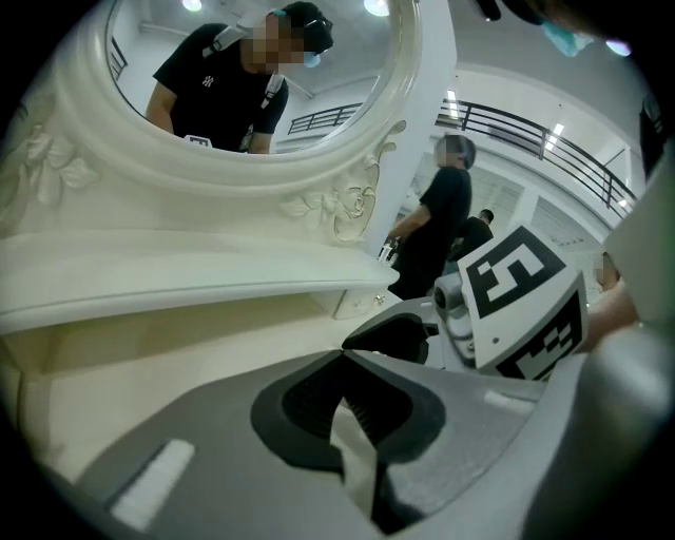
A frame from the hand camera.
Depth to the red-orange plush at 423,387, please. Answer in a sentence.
I can't see the red-orange plush here.
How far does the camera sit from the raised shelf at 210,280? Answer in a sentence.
The camera is 3.8 inches from the raised shelf at 210,280.
